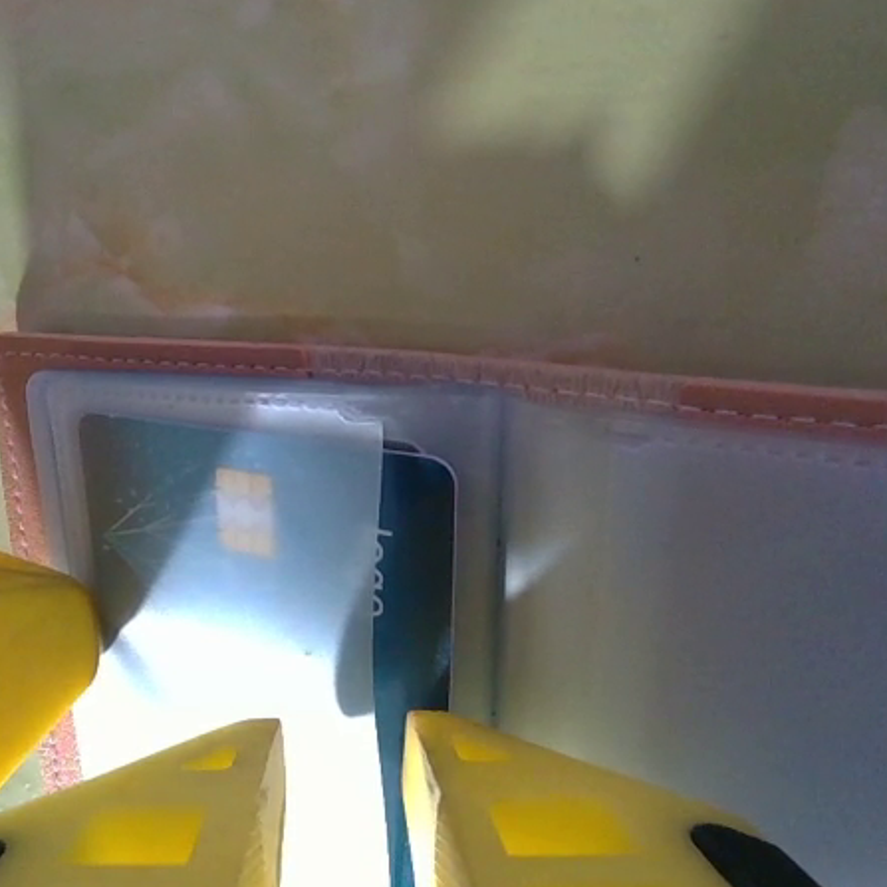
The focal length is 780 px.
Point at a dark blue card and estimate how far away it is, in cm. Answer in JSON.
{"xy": [419, 548], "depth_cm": 9.2}
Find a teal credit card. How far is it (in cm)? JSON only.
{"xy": [189, 508], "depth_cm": 10.7}
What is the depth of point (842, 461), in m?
0.07
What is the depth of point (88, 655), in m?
0.11
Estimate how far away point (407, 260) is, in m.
0.09
